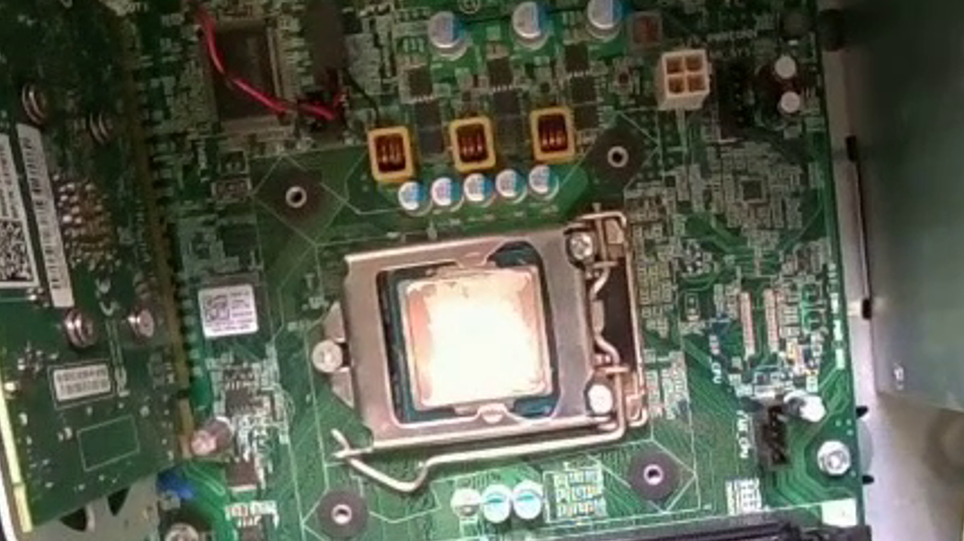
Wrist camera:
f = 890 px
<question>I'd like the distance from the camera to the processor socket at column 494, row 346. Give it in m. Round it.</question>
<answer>0.20 m.</answer>
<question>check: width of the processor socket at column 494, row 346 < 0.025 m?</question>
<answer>Nope.</answer>
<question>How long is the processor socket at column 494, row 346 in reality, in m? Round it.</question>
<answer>0.07 m.</answer>
